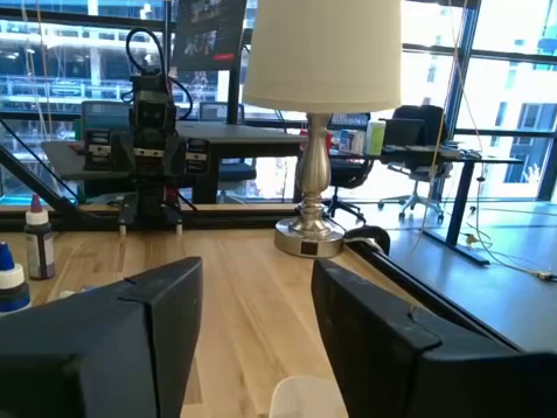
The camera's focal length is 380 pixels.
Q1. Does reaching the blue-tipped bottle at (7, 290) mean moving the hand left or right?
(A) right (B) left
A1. B

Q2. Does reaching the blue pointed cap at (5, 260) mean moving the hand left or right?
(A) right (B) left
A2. B

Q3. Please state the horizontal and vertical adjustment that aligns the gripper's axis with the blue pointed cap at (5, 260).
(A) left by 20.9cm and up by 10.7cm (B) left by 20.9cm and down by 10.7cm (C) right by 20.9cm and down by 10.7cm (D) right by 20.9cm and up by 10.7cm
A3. B

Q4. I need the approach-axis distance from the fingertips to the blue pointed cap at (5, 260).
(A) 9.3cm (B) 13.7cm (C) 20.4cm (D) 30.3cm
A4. C

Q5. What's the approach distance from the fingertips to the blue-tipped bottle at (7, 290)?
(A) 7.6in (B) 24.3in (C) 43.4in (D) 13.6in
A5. A

